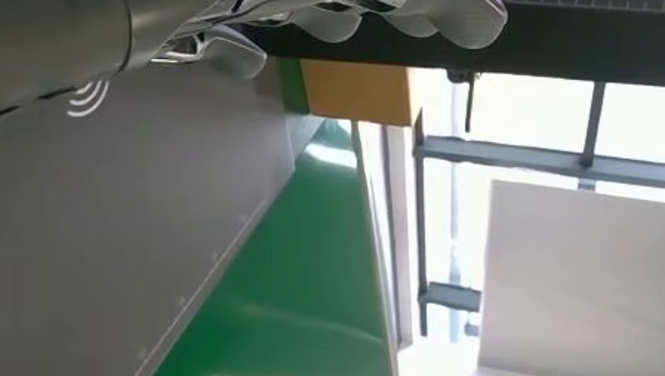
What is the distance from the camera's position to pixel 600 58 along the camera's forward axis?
36.2cm

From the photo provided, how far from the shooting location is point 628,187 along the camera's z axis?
265.3 cm

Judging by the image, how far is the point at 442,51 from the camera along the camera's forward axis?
399mm

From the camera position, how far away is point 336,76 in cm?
56.5

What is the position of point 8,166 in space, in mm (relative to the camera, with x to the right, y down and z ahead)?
(-143, -9, 281)

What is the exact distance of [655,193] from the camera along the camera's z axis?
2608mm

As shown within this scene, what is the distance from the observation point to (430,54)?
0.40m

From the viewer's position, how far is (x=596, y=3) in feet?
1.14

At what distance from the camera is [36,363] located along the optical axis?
316 millimetres

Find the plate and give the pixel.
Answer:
[135, 219]
